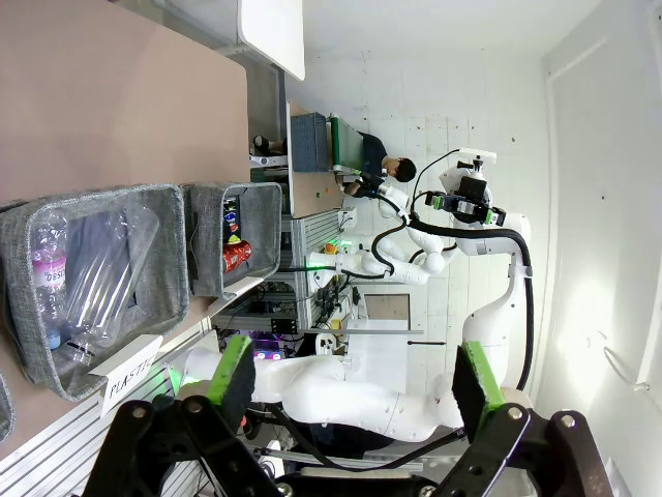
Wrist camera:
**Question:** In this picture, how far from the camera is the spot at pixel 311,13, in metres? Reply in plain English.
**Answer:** Measured from the camera, the spot at pixel 311,13 is 2.552 metres away.

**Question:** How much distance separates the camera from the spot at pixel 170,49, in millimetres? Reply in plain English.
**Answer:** The spot at pixel 170,49 lies at roughly 606 millimetres from the camera.

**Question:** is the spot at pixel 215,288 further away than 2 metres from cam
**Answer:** no

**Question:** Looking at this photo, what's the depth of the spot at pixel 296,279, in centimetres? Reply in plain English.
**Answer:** The spot at pixel 296,279 has a depth from the camera of 190.3 centimetres.

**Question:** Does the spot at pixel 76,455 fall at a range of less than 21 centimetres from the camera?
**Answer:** no

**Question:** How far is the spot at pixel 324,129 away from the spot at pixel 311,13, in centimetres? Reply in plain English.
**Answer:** The spot at pixel 324,129 and the spot at pixel 311,13 sit about 136.5 centimetres from each other.

